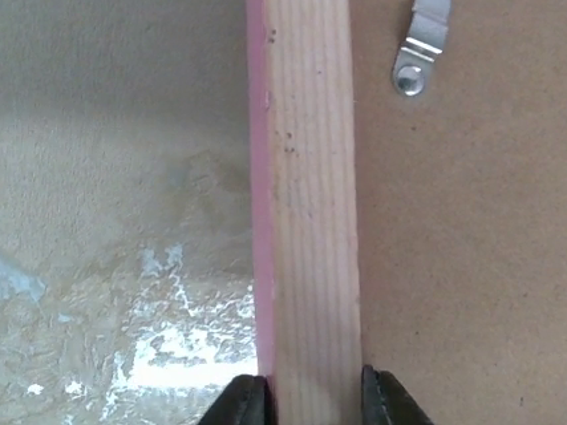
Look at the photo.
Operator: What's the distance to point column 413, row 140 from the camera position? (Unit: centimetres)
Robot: 18.5 centimetres.
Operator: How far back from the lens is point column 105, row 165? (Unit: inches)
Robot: 7.0 inches.
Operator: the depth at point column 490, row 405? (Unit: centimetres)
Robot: 19.3 centimetres.
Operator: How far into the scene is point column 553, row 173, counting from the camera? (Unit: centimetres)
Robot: 19.1 centimetres.
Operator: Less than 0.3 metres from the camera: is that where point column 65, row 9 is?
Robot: Yes.
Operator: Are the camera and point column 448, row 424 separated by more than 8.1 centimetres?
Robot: Yes.
